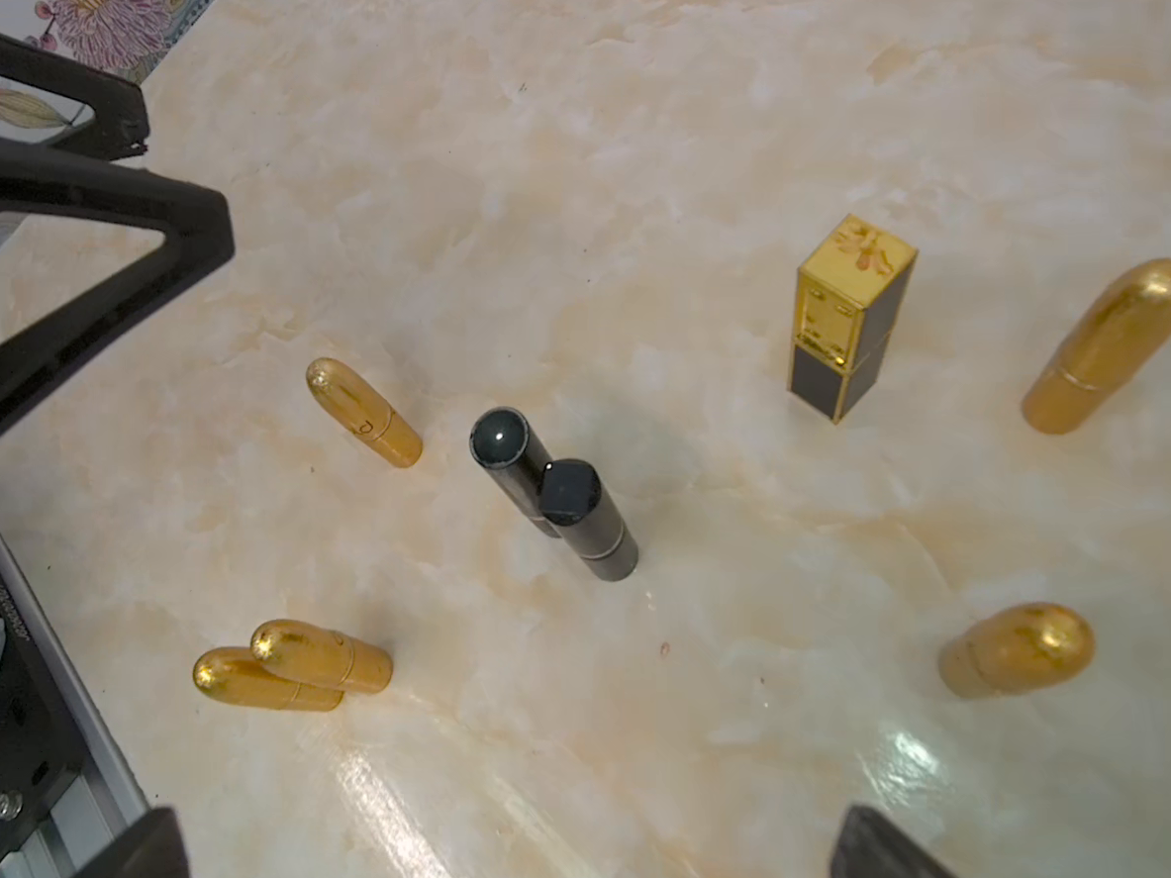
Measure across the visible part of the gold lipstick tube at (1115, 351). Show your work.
Actual span: about 2.2 cm
Edge pixels: (1080, 320), (1137, 370)
Span in the image = sqrt((1137 - 1080)^2 + (370 - 320)^2) = 76 px
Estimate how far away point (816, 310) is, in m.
0.20
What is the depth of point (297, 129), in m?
0.42
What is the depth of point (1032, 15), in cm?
27.8
